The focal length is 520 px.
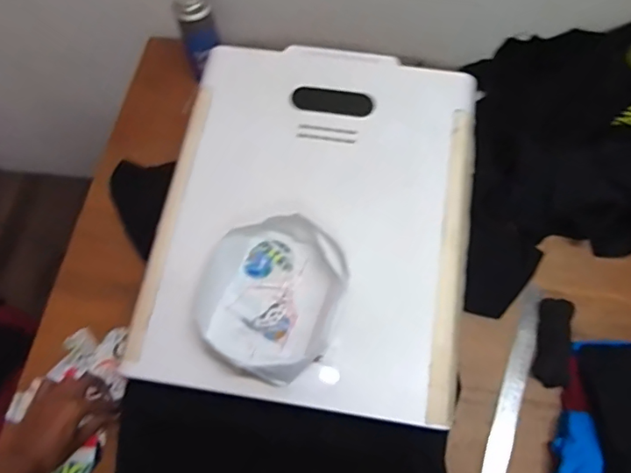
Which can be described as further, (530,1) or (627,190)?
(530,1)

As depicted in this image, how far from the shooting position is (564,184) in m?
0.84

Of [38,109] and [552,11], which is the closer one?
[552,11]

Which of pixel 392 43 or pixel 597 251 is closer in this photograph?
pixel 597 251

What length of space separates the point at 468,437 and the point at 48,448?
0.55 meters

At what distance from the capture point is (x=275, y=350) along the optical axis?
2.014 feet

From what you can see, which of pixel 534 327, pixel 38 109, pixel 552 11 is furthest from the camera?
pixel 38 109

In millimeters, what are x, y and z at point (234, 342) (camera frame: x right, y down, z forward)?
(-97, 126, 616)

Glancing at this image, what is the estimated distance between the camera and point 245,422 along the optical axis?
71.8cm

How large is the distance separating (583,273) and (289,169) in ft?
1.65

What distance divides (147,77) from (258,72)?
11.46 inches

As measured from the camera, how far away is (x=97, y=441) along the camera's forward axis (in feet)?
2.37

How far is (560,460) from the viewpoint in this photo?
0.69m

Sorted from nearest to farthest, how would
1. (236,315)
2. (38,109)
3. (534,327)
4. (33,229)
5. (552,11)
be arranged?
(236,315) → (534,327) → (552,11) → (38,109) → (33,229)

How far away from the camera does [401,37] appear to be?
101.5 centimetres

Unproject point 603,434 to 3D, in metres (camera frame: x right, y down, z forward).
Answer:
(0.382, 0.262, 0.683)

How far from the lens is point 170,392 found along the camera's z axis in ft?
2.34

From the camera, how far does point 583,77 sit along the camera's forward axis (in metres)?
0.81

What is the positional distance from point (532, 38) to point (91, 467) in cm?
98.9

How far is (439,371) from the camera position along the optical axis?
0.61 metres

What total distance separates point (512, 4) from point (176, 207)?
71.4 centimetres

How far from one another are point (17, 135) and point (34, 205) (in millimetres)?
276

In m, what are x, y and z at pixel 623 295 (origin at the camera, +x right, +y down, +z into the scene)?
(0.488, 0.094, 0.817)
